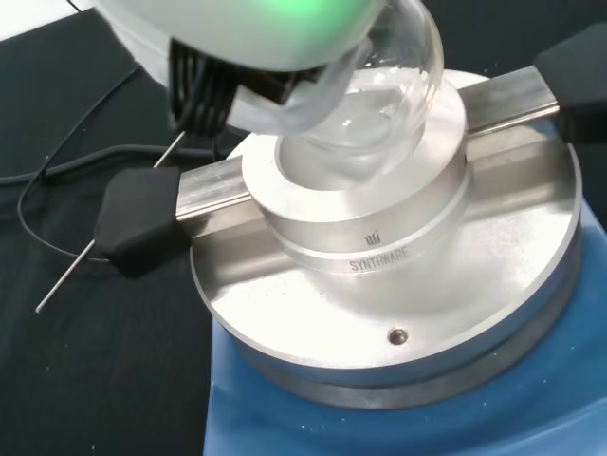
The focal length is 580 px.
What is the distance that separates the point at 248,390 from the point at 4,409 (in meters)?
0.182

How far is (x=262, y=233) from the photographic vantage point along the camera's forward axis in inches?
8.53

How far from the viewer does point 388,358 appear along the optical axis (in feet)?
0.560

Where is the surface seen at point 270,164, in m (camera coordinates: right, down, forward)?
(-0.012, -0.022, 0.200)

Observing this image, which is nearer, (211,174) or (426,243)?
(426,243)

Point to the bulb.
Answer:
[374,90]

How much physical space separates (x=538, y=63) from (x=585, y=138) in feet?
0.104

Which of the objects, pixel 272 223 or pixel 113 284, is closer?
pixel 272 223

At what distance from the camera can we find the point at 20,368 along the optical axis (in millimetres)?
337

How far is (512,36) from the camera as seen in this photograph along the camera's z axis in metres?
0.404

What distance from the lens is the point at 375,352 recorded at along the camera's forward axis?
0.173 metres

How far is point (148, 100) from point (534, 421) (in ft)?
1.361

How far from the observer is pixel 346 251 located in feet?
0.611

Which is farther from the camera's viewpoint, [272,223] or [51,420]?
[51,420]

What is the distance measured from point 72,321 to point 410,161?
0.253 meters

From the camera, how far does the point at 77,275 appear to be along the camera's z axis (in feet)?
1.227

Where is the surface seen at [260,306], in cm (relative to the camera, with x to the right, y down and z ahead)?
(-1.5, 2.6, 19.5)

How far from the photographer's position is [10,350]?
348 mm
